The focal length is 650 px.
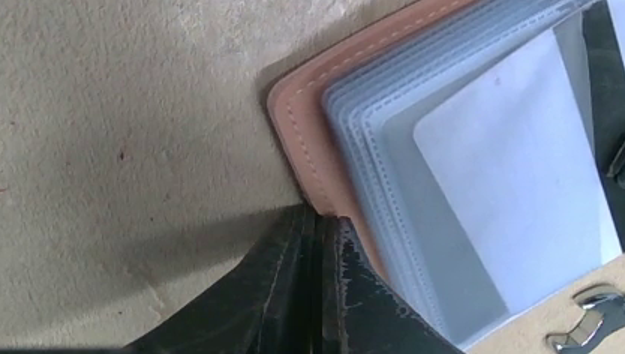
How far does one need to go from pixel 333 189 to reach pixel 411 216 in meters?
0.018

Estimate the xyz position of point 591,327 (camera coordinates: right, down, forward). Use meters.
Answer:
(0.109, 0.058, 0.252)

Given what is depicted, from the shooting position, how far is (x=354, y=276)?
0.102 m

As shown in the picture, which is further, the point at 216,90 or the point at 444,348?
the point at 216,90

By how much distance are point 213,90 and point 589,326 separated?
0.637 ft

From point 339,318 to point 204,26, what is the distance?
2.34 inches

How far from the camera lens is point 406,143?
13.2 cm

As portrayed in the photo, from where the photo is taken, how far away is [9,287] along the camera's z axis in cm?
12.8

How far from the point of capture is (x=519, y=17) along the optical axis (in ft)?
0.427

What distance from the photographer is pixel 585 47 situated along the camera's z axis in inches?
5.43

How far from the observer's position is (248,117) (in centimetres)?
13.1

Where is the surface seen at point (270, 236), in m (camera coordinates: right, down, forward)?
(-0.008, 0.011, 0.123)

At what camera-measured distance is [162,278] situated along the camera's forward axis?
0.144m

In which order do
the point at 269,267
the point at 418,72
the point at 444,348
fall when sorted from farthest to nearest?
the point at 418,72, the point at 269,267, the point at 444,348

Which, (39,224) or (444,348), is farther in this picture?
(39,224)

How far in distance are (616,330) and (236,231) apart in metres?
0.190

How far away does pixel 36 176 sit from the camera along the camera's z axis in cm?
11.8

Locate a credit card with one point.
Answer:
[522,167]
